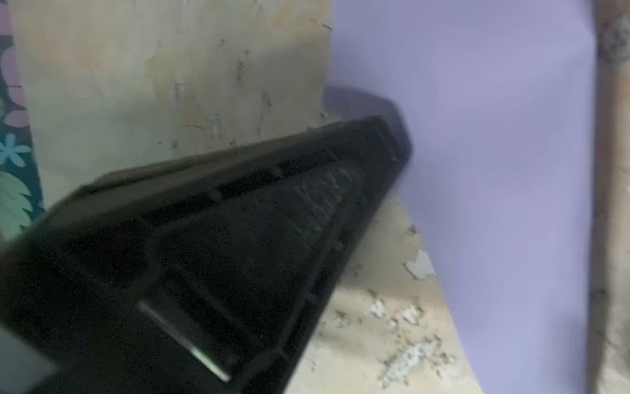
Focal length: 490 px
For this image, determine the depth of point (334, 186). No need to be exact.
139 millimetres
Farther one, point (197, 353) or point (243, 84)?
point (243, 84)
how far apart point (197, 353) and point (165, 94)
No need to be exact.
195 millimetres
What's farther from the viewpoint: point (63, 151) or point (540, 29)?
point (63, 151)
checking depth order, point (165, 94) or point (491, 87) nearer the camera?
point (491, 87)
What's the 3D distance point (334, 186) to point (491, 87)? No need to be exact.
49 millimetres
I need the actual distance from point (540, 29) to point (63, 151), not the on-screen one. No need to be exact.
457 millimetres
